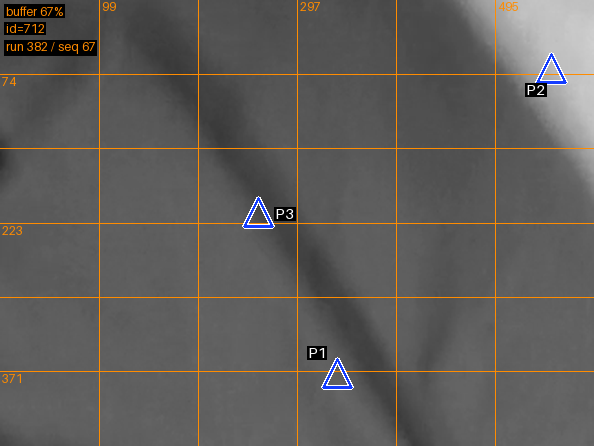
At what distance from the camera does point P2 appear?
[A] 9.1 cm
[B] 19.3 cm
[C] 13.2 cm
B

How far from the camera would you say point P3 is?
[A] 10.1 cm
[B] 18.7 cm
B

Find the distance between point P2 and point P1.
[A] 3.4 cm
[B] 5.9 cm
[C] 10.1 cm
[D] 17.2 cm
C

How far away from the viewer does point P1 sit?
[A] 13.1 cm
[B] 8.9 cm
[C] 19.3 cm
C

